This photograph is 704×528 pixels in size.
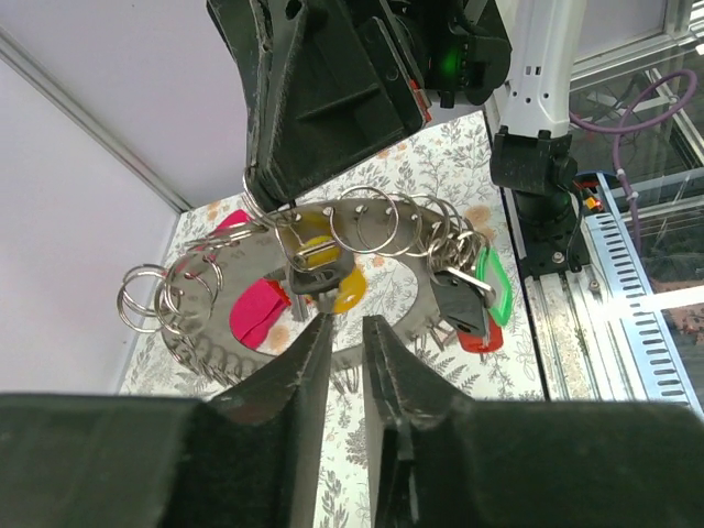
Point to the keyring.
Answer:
(168, 311)

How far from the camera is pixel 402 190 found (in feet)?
2.40

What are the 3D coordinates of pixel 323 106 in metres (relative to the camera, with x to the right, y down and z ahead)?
(-0.012, -0.062, 0.162)

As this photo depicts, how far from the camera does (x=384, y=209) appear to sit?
137 mm

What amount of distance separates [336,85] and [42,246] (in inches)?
30.03

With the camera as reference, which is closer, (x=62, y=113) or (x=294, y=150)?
(x=294, y=150)

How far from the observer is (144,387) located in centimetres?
74.4

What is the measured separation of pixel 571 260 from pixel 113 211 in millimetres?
847

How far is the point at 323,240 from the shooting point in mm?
140

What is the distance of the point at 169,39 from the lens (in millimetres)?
726

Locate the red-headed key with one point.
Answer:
[477,342]

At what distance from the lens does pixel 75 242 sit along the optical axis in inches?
30.80

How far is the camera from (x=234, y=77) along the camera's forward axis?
78.0 centimetres

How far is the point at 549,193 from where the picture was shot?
49.0 centimetres

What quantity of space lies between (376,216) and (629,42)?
2.590 feet

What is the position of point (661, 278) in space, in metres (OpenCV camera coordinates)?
(0.346, 0.010, 0.476)

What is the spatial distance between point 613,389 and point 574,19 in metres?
0.37

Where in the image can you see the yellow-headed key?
(336,284)

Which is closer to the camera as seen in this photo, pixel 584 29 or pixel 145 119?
pixel 584 29

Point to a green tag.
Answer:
[497,288]
